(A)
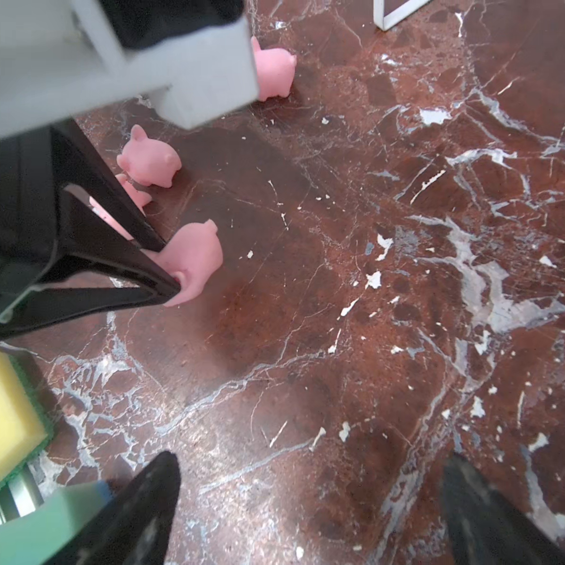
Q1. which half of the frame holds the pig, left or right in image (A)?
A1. left

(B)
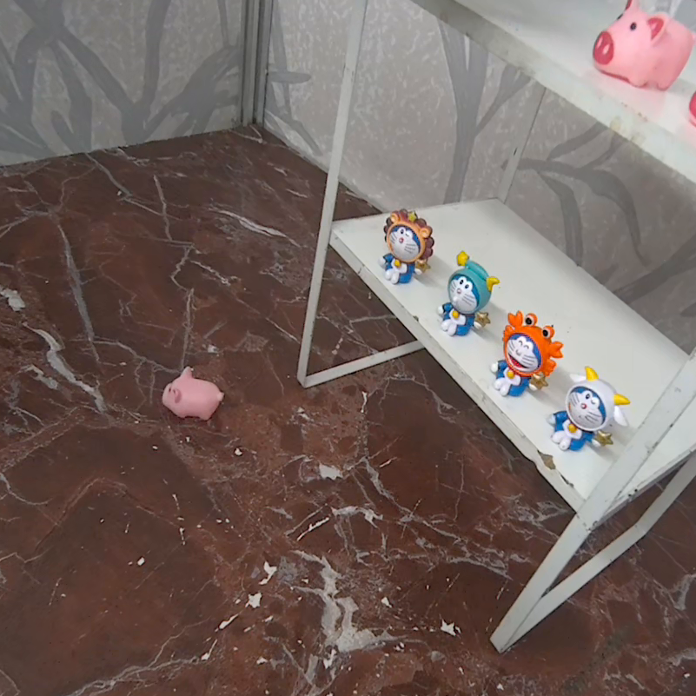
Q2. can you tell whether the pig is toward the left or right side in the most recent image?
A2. right

